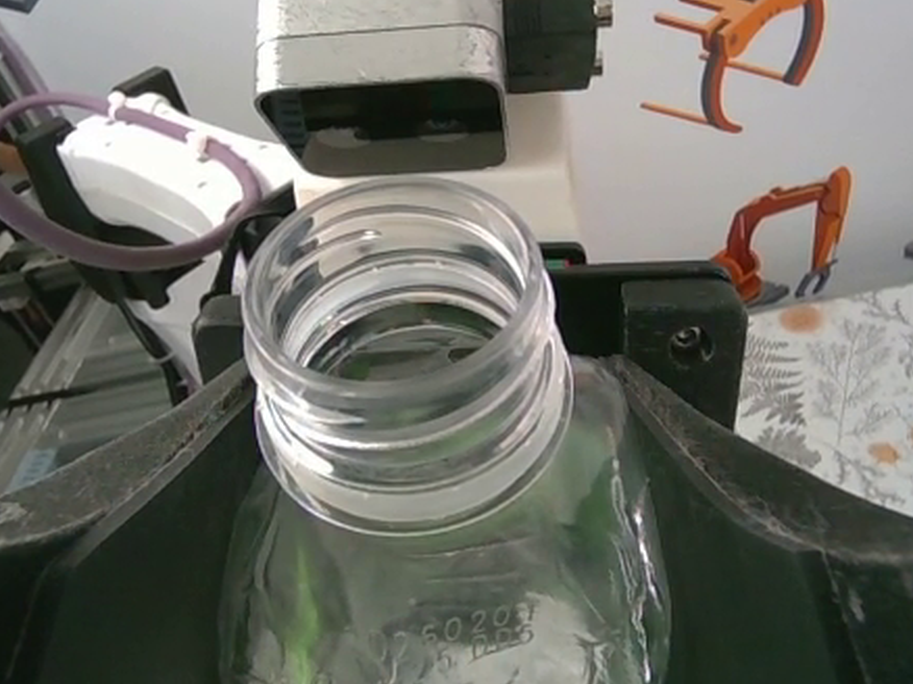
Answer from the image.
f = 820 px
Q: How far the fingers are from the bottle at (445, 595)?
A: 5.4 cm, roughly.
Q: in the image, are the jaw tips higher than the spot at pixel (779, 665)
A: Yes.
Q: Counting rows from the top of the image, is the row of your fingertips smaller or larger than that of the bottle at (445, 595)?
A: The row number is smaller for the fingertips.
